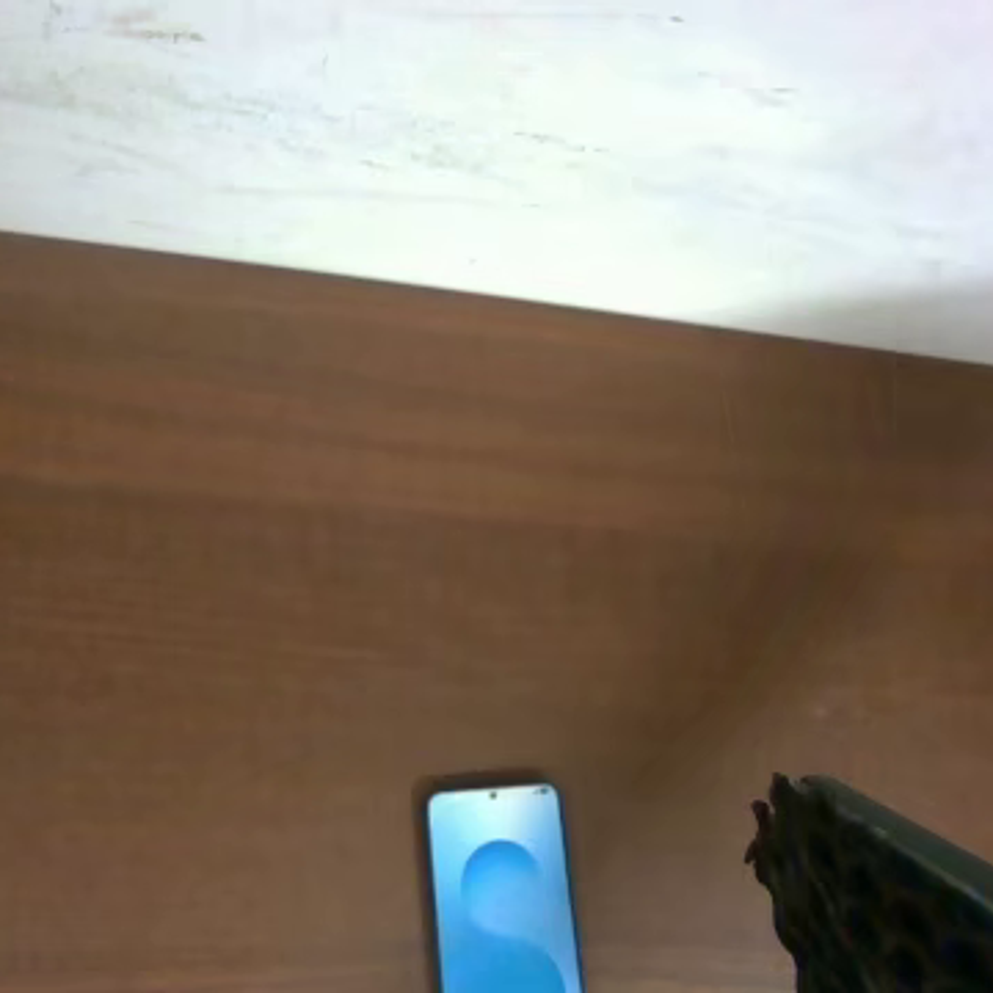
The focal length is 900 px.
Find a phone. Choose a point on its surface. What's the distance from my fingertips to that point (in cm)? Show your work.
Where the fingertips would meet: pixel (360, 814), depth ≈ 9.5 cm
Phone: pixel (497, 853), depth ≈ 46.8 cm
Ahead = object depth − fingertip depth = 46.8 − 9.5 = 37.3 cm
Right of the fingertips ≈ 6.8 cm
Down from the fingertips ≈ 15.3 cm
Distance = √(ahead² + right² + down²) = √(37.3² + 6.8² + 15.3²) = 40.9 cm
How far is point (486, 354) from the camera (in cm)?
56.9
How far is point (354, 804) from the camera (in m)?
0.47
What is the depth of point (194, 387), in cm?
52.4
